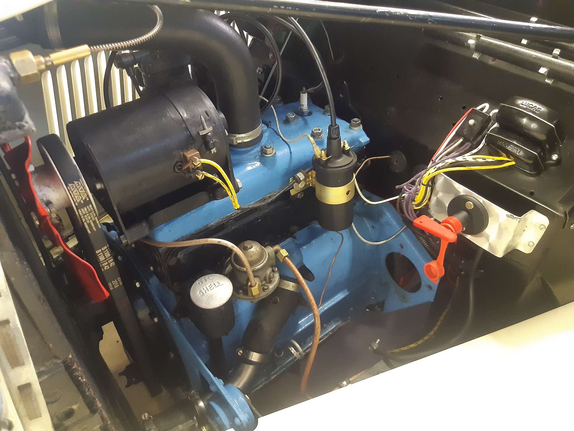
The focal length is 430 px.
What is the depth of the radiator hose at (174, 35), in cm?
56.8
